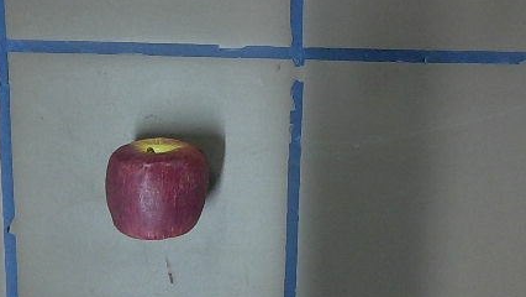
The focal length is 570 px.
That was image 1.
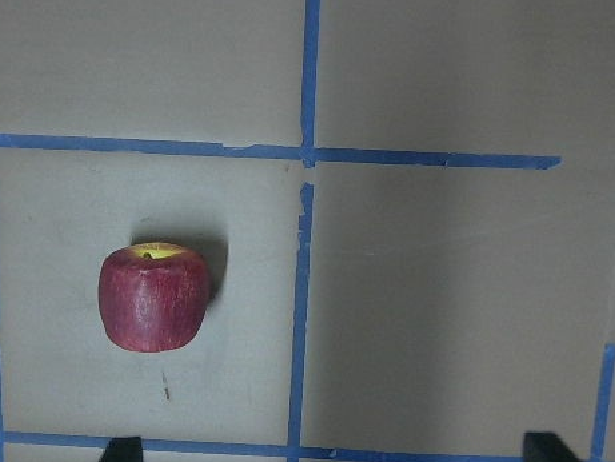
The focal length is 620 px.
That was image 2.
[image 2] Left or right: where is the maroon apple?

left

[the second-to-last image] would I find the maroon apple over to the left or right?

left

